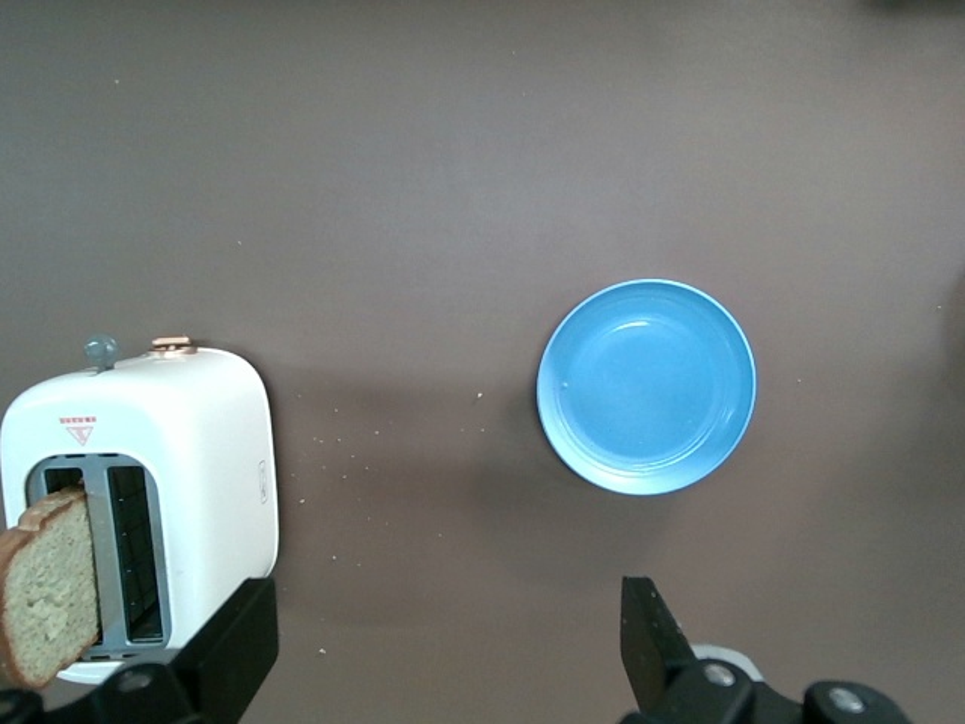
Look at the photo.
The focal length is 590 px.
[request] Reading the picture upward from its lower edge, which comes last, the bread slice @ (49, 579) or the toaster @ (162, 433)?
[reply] The toaster.
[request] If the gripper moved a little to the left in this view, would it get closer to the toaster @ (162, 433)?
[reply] Yes.
